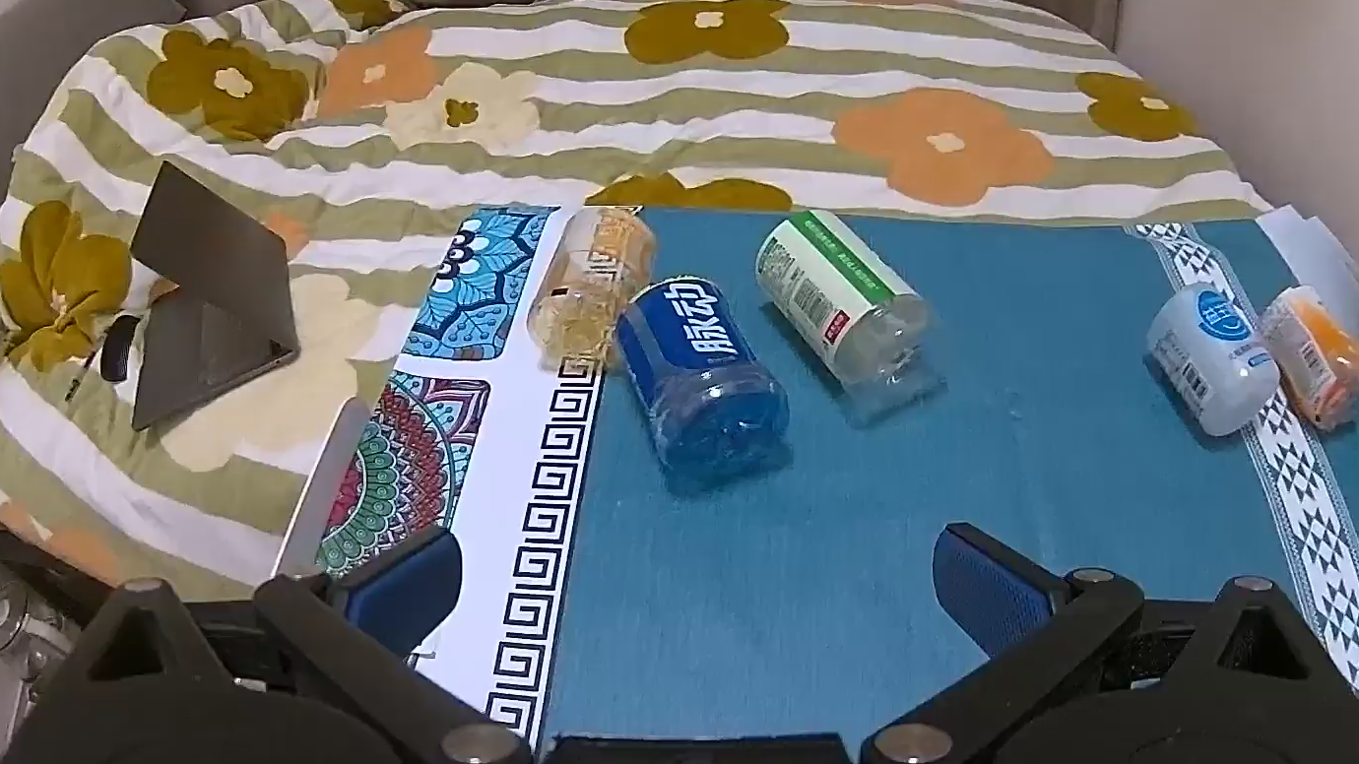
From the image, the width of the blue cup is estimated at 6.0 centimeters.
Comparing the folded stand with the teal cloth, the nearer to the camera is the teal cloth.
The distance separating the blue cup at (702,378) and the teal cloth at (860,521) is roughly 10.5 centimeters.
The estimated distance from the flowered striped quilt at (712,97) to the folded stand at (210,294) is 69.4 centimeters.
From the viewpoint of this photo, the flowered striped quilt is 97.8 centimeters away.
